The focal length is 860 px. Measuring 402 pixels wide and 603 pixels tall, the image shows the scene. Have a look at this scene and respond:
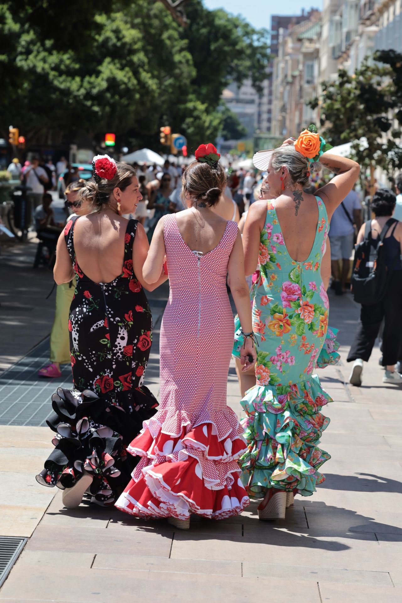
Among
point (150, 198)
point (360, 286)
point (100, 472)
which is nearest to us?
point (100, 472)

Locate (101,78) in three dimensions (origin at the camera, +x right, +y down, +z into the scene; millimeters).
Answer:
(-4647, -10400, 40188)

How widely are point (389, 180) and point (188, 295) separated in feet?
45.4

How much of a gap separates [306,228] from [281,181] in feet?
0.92

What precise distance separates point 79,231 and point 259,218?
0.97m

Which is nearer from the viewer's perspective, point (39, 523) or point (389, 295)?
point (39, 523)

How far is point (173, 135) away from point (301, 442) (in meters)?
33.2

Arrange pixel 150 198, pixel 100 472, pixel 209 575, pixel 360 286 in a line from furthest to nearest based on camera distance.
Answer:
1. pixel 150 198
2. pixel 360 286
3. pixel 100 472
4. pixel 209 575

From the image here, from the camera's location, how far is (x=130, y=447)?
4.27 meters

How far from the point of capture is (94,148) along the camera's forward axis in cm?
5119

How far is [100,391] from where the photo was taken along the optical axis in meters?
4.64

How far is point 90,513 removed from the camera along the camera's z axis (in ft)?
14.4

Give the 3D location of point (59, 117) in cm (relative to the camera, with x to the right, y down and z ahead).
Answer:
(-674, -876, 4100)

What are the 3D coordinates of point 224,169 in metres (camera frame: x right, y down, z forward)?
(0.12, -0.67, 4.39)

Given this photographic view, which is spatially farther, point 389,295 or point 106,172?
point 389,295

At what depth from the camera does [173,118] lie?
51.0 metres

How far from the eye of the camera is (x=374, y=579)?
12.2 ft

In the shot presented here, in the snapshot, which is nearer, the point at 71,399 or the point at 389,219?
the point at 71,399

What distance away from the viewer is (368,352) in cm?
815

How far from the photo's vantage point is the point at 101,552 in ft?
12.6

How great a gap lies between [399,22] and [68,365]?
26.8m

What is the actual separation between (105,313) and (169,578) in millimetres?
1559

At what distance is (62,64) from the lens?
40.3m
